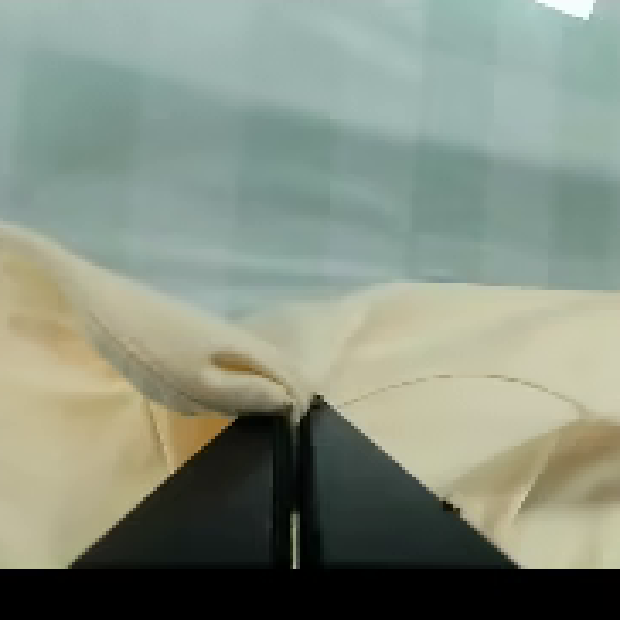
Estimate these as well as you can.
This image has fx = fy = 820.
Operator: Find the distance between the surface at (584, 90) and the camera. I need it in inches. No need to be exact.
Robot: The camera is 15 in from the surface at (584, 90).
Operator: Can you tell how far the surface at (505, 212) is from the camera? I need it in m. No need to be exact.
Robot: 0.36 m, roughly.
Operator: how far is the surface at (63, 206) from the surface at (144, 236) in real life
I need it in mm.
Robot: 29 mm
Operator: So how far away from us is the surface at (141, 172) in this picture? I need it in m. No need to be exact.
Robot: That's 0.28 m.
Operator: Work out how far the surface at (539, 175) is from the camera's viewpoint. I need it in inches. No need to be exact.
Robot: 15 in.
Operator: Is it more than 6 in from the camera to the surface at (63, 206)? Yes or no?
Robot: Yes.
